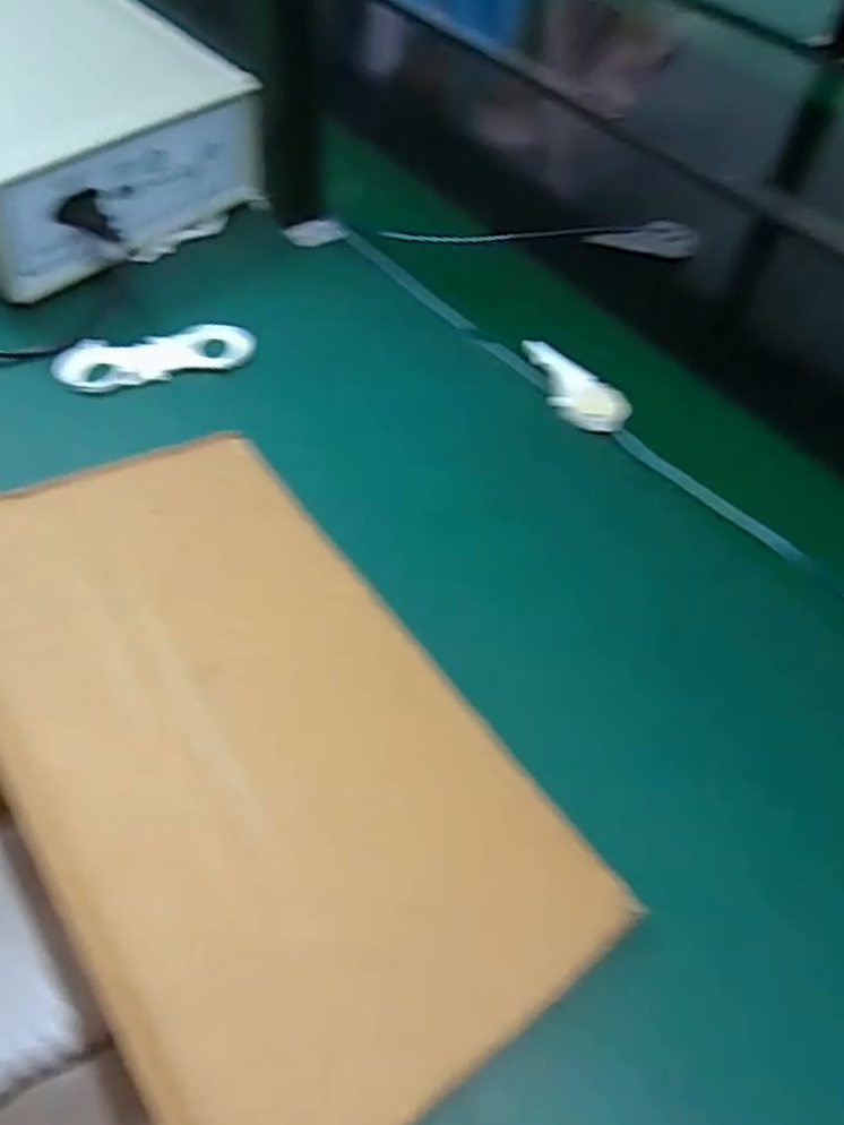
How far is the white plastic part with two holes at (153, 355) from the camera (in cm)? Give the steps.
Opposite edges: (51, 373), (257, 344)
Actual span ≈ 15.5 cm
Apparent span = √((257 - 51)² + (373 - 344)²) = 208 px
Focal length ≈ 800 px
Depth = focal length × actual span / apparent span = 800 × 15.5 / 208 = 59.6 cm
